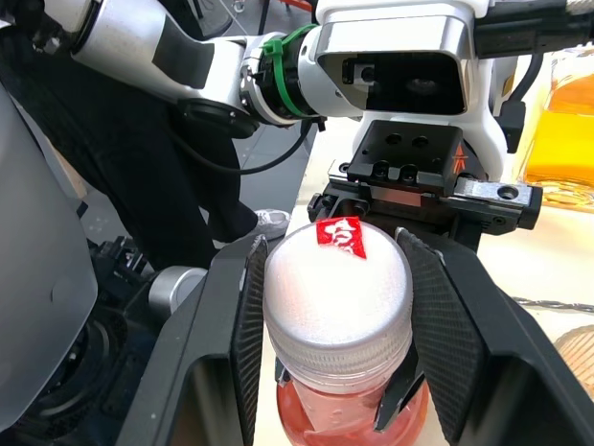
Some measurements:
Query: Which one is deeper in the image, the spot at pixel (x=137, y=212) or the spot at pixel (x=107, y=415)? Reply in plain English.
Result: Looks like the spot at pixel (x=137, y=212).
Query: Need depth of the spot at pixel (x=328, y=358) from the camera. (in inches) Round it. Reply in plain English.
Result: I'd estimate 3 inches.
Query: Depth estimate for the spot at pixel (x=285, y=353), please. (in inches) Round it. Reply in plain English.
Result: I'd estimate 4 inches.
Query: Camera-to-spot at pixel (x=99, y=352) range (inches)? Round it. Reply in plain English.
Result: I'd say 14 inches.
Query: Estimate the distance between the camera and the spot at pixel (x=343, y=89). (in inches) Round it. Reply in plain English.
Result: That's 5 inches.
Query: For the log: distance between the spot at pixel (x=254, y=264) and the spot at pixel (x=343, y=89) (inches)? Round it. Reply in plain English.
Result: Estimated: 3 inches.
